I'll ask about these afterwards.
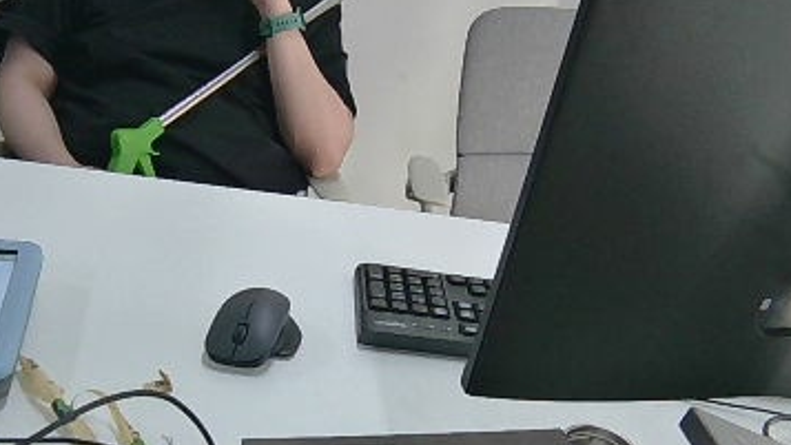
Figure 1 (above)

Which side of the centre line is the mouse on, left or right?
left
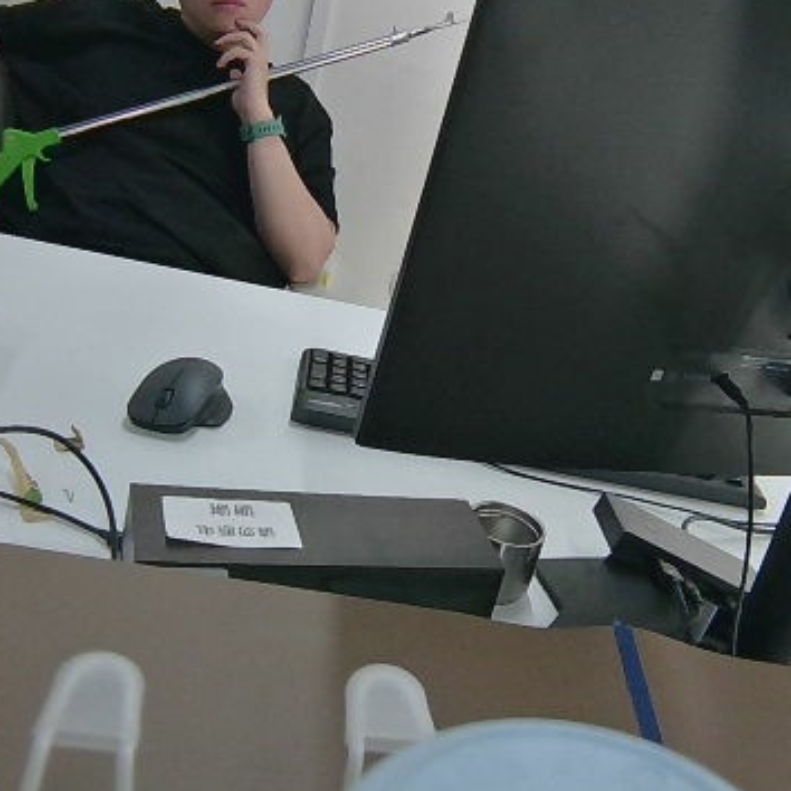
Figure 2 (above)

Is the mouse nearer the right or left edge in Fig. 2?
left
